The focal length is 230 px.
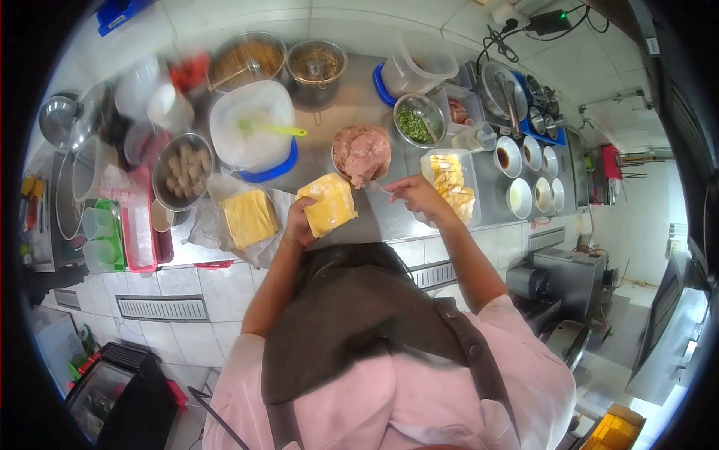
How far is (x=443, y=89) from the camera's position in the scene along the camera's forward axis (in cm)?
60.2

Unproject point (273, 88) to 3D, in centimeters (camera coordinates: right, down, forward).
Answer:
(-19.2, -27.1, 35.7)

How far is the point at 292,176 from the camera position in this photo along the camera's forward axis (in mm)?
570

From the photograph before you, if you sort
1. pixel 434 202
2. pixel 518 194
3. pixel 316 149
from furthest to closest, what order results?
pixel 518 194, pixel 316 149, pixel 434 202

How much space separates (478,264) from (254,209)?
51.6 cm

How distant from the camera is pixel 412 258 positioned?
1.705 metres

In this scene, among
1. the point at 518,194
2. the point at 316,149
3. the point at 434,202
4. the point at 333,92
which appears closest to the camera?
the point at 434,202

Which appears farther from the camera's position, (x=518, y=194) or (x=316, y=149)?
(x=518, y=194)

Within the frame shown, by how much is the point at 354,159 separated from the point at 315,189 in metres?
0.110

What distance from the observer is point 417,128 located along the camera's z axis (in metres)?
0.652

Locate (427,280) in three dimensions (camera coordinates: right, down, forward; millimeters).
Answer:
(429, 410, 1737)

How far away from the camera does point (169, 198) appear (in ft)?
1.458

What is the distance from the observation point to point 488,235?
194.8cm

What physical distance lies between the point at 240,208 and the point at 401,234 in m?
0.465

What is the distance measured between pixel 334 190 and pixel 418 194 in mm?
195

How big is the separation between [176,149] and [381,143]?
539 mm

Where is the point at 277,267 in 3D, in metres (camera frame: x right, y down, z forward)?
(-0.196, 0.083, 0.441)

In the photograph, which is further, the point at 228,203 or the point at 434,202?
the point at 228,203

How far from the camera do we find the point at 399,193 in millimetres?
495

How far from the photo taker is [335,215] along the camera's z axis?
53.3 cm

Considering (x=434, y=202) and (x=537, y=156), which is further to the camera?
(x=537, y=156)

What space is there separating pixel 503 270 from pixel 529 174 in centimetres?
160.9

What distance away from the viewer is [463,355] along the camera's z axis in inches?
7.02
